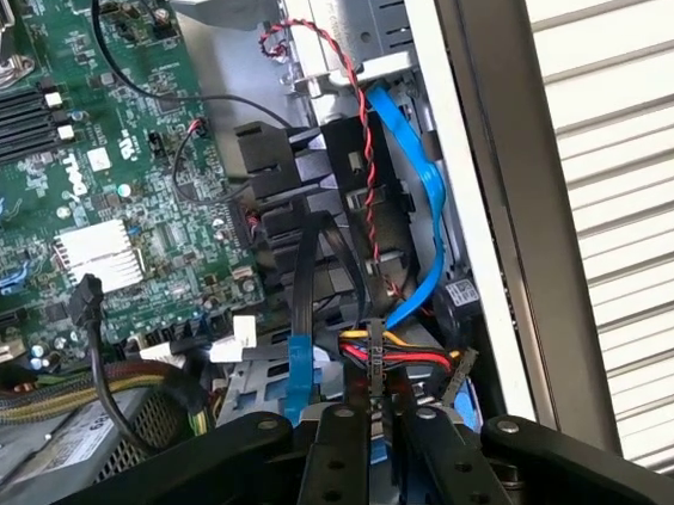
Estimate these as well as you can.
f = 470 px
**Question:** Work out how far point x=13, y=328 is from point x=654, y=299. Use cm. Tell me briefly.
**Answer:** My estimate is 48.3 centimetres.

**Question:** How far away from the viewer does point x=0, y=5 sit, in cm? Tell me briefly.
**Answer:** 28.6 centimetres or so.

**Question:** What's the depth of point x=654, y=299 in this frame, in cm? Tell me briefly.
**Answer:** That's 38.4 centimetres.

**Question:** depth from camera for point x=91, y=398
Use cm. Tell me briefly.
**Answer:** I'd estimate 24.5 centimetres.

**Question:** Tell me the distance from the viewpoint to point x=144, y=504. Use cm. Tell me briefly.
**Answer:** That's 7.6 centimetres.

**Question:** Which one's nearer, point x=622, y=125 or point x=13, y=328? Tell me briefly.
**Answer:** Point x=13, y=328, it seems.

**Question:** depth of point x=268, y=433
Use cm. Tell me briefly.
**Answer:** It's about 9.9 centimetres away.

